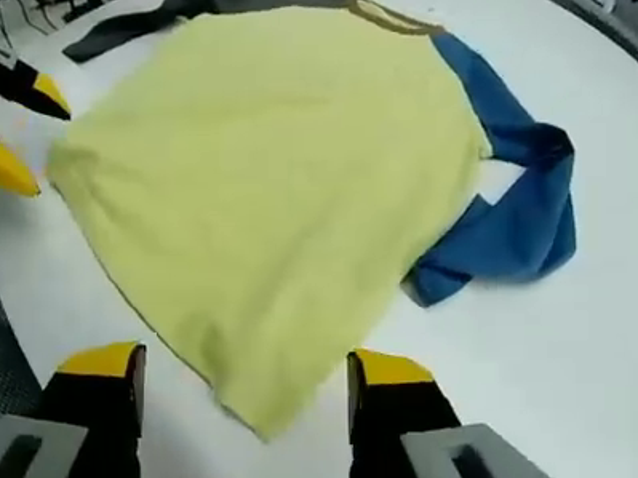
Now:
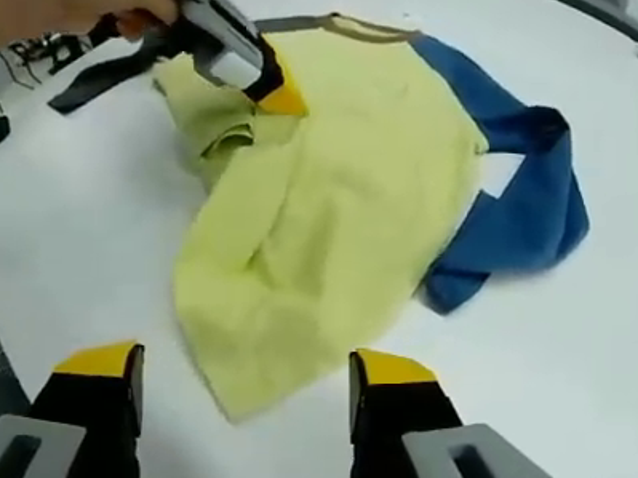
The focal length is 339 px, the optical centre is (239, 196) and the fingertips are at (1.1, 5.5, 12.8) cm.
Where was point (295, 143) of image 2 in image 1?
[306, 122]
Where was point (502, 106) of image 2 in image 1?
[512, 116]
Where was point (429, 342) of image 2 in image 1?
[414, 335]
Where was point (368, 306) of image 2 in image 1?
[358, 290]
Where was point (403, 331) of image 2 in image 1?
[391, 322]
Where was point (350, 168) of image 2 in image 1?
[357, 155]
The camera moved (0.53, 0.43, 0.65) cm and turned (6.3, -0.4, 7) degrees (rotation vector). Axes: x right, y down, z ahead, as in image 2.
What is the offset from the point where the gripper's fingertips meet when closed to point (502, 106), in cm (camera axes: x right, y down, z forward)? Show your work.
In image 1: (512, 116)
Lens distortion: too large to triangulate
Depth ~ 21.9 cm
Right of the camera ~ 22.7 cm
Down from the camera ~ -7.8 cm
Offset = (right, down, depth) - fingertips = (22.7, -7.8, 21.9) - (1.1, 5.5, 12.8) = (21.6, -13.3, 9.1) cm
Between the fingers? no
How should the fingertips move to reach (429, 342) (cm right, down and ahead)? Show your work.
In image 1: (414, 335)
Lens distortion: too large to triangulate
Depth ~ 13.6 cm
Right of the camera ~ 9.3 cm
Down from the camera ~ 7.2 cm
Offset = (right, down, depth) - fingertips = (9.3, 7.2, 13.6) - (1.1, 5.5, 12.8) = (8.2, 1.7, 0.8) cm
Between the fingers? no
